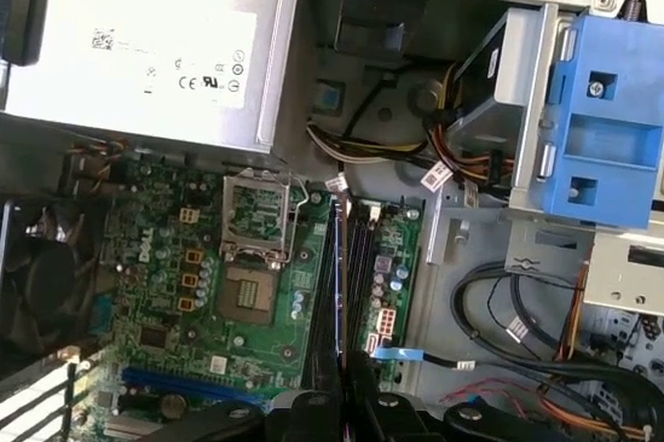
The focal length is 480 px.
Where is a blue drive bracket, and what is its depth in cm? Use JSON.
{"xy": [611, 92], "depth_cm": 19.2}
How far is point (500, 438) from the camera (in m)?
0.09
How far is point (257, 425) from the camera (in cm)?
10.2
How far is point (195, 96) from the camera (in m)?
0.21
